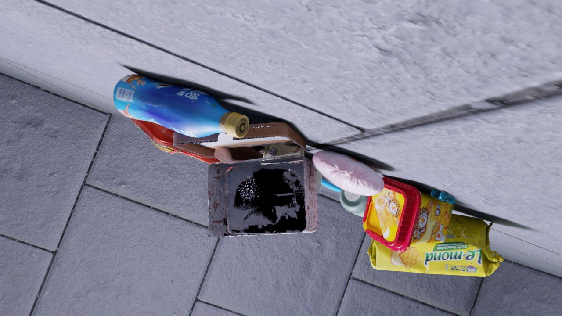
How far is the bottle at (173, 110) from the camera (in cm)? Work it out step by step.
Edges: (114, 87), (248, 130)
Real size across the line of sight ≈ 19.4 cm
Apparent size = √((248 − 114)² + (130 − 87)²) = 141 px
Focal length ≈ 400 px
Distance from the camera = focal length × real size / apparent size = 400 × 19.4 / 141 = 55.0 cm
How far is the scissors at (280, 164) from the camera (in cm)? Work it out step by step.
Edges: (235, 166), (313, 166)
Real size across the line of sight ≈ 16.2 cm
Apparent size = 313 − 235 = 78 px
Distance from the camera = focal length × real size / apparent size = 400 × 16.2 / 78 = 83.1 cm
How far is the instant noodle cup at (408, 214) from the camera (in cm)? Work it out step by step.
Edges: (364, 209), (446, 232)
Real size across the line of sight ≈ 15.2 cm
Apparent size = √((446 − 364)² + (232 − 209)²) = 85 px
Distance from the camera = focal length × real size / apparent size = 400 × 15.2 / 85 = 71.5 cm
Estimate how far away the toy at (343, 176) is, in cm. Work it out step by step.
Edges: (312, 157), (383, 188)
Real size across the line of sight ≈ 12.8 cm
Apparent size = √((383 − 312)² + (188 − 157)²) = 77 px
Distance from the camera = focal length × real size / apparent size = 400 × 12.8 / 77 = 66.5 cm
